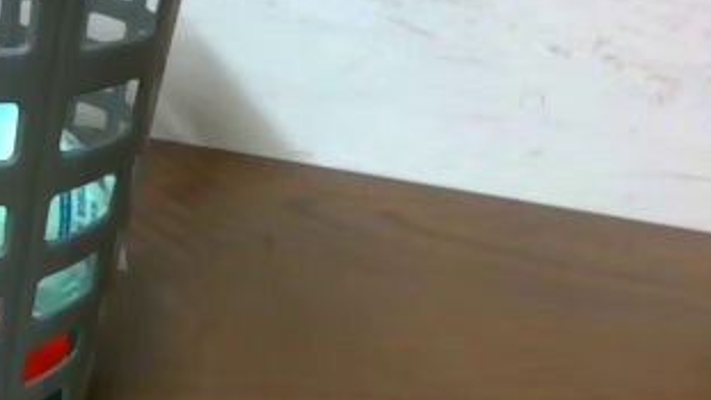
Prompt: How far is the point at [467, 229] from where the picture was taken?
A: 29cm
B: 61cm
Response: B

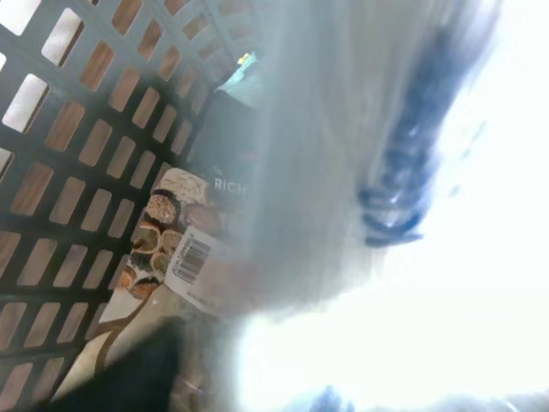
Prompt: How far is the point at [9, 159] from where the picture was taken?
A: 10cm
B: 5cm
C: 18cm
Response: C

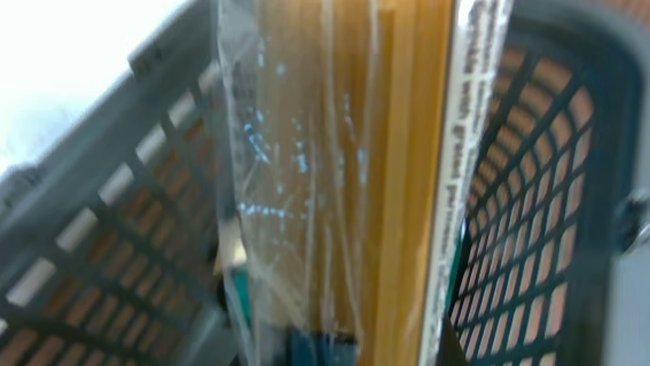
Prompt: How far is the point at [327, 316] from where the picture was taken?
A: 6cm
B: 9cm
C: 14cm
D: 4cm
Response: A

